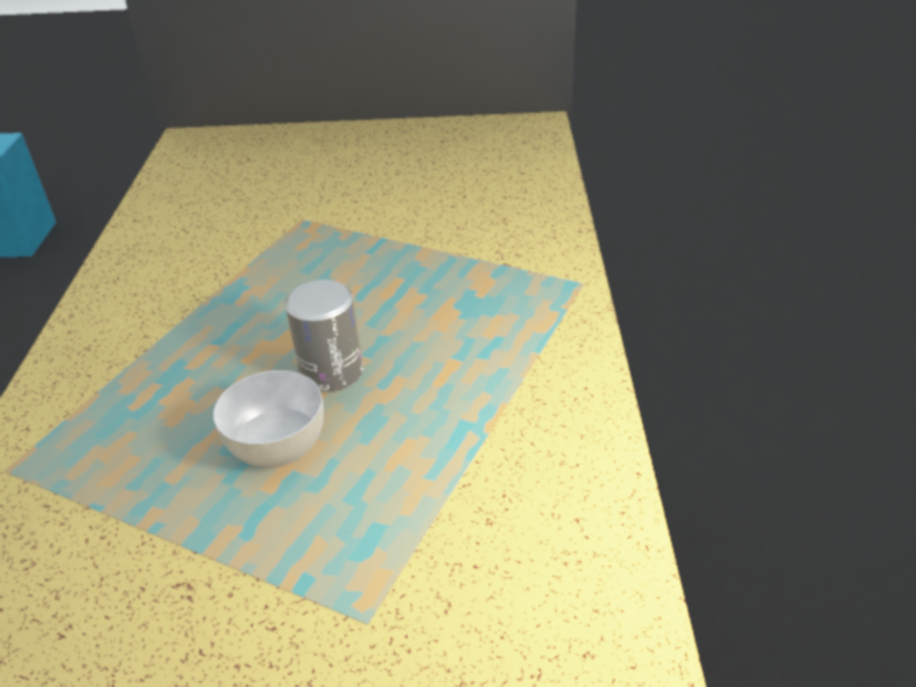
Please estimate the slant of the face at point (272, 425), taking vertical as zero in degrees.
90 degrees.
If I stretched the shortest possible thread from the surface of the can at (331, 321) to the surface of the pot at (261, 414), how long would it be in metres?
0.025 m.
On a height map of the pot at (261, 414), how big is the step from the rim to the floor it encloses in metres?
0.045 m.
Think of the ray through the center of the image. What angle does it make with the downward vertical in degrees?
51 degrees.
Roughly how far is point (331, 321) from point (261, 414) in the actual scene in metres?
0.135 m.
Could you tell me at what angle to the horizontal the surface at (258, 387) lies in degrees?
84 degrees.
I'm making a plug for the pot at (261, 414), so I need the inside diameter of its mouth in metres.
0.109 m.
